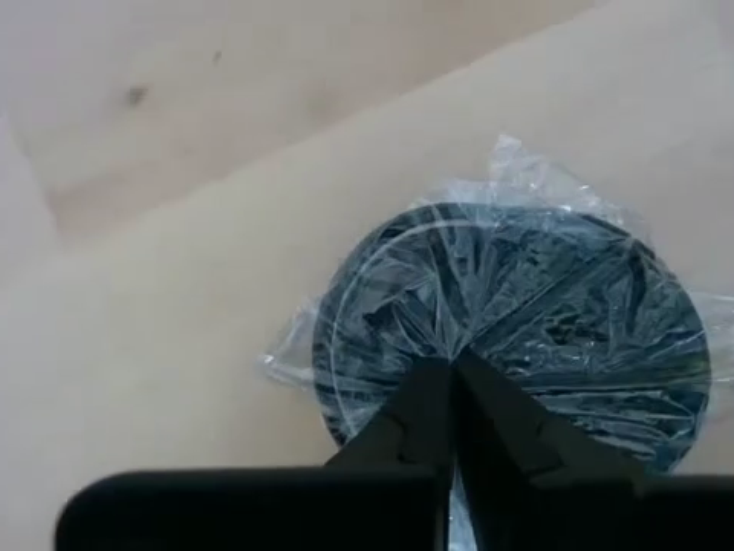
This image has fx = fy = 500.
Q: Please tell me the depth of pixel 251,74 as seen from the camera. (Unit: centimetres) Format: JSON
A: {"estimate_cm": 14.8}
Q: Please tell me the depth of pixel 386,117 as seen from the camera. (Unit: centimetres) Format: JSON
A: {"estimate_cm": 14.4}
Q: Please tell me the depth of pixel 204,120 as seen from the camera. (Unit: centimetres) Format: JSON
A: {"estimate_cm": 14.8}
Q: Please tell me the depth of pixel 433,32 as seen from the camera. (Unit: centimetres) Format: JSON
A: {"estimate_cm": 14.5}
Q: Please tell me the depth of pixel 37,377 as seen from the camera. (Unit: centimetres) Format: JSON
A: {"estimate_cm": 14.6}
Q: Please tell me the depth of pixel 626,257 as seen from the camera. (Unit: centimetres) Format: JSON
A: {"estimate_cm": 11.8}
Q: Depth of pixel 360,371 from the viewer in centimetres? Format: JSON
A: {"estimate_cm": 11.9}
